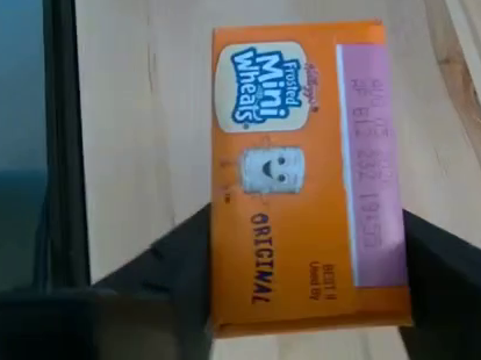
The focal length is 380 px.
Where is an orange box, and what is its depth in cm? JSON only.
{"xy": [310, 266], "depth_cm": 7.5}
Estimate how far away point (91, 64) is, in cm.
23.3
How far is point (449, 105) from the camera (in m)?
0.205
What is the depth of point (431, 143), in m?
0.201
